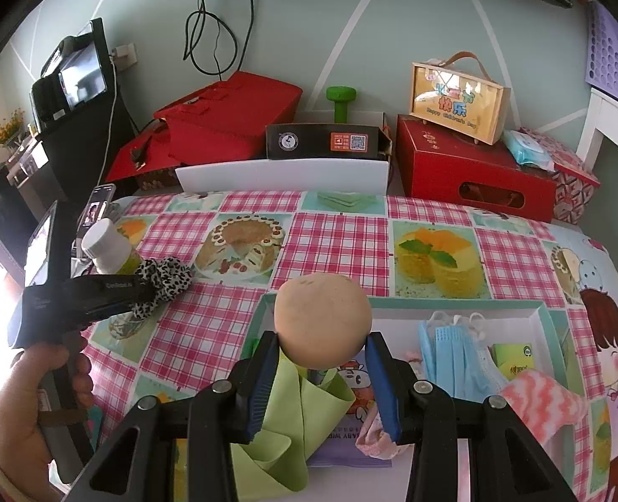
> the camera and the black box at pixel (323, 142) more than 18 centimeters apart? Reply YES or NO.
YES
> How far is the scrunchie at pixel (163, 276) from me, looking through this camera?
0.257 meters
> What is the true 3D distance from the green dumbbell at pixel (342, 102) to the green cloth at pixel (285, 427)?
0.621 meters
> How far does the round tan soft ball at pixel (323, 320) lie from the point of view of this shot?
0.111 meters
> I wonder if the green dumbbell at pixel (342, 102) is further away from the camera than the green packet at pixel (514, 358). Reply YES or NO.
YES
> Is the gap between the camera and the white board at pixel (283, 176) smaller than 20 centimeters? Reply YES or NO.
NO
